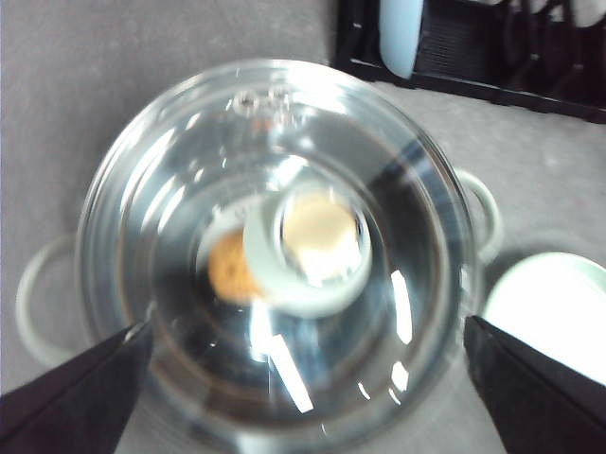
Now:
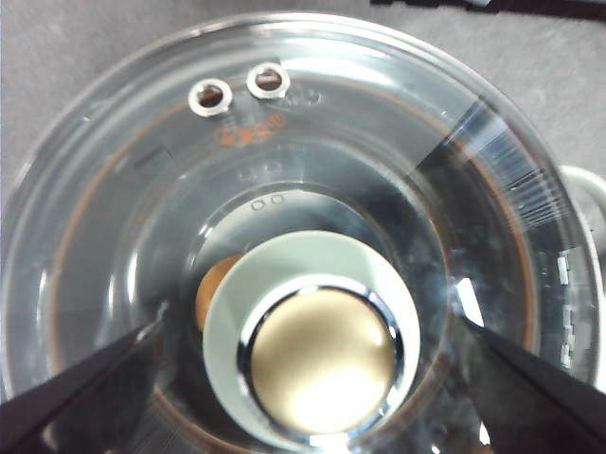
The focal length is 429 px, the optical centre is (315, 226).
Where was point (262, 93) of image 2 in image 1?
[274, 108]
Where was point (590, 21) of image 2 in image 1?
[479, 99]
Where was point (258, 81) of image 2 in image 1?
[274, 99]
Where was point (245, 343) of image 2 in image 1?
[280, 218]
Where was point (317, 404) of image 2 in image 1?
[318, 252]
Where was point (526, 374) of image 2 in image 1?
on the gripper
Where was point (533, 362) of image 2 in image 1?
on the gripper
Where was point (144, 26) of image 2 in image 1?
[165, 73]
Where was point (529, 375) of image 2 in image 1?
on the gripper
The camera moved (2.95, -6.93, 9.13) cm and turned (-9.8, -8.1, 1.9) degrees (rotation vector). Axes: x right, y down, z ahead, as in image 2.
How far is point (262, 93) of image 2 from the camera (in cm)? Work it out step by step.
Match in image 1: (274, 108)
Lens distortion: small
With the camera's turn undone = (274, 108) rotated by (9.8, 8.1, -1.9) degrees = (329, 25)
Disparity in y = 25 - 93 = -68 px
Pixels from centre = 25 - 226 = -201 px
Depth = (focal length · move down - pixels from centre · move ahead) / disparity = (429 · (-6.93) - (-201) · 9.13) / (-68) = (-2972.97 - (-1835.13)) / (-68) = -1137.84 / (-68) = 16.7 cm
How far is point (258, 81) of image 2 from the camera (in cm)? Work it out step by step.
Match in image 1: (274, 99)
Lens distortion: small
With the camera's turn undone = (274, 99) rotated by (9.8, 8.1, -1.9) degrees = (328, 15)
Disparity in x = 328 - 258 = 70 px
Pixels from centre = 328 - 315 = 13 px
Depth = (focal length · move right - pixels from centre · move ahead) / disparity = (429 · 2.95 - 13 · 9.13) / 70 = (1265.55 - 118.69) / 70 = 1146.86 / 70 = 16.4 cm
